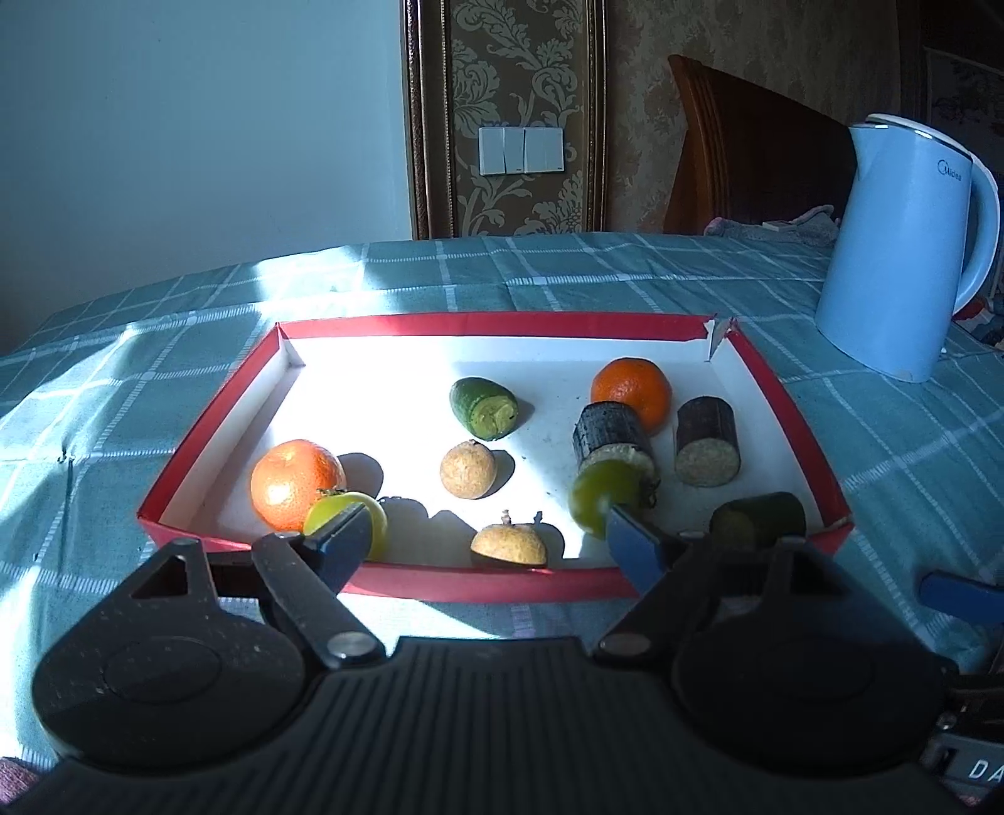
(1) What would you say the width of the cucumber stub at (482, 405) is?
1: 1.5 in
2: 1.0 in
3: 0.6 in
Solution: 1
(2) What distance separates the cucumber stub at (482, 405) from the camera?
1: 9.2 in
2: 15.4 in
Solution: 1
(3) For the orange at (287, 476) and the light blue kettle, whose distance to the camera is larger?
1: the light blue kettle
2: the orange
Solution: 1
